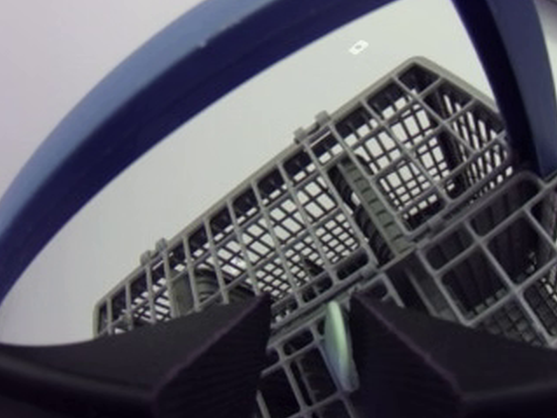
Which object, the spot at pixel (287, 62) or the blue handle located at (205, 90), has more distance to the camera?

The spot at pixel (287, 62).

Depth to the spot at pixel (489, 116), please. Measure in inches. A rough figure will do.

5in.

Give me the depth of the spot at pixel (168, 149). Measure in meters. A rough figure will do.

0.47m.

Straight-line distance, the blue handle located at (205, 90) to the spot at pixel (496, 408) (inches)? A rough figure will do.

2in.

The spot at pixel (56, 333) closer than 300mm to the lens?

No.

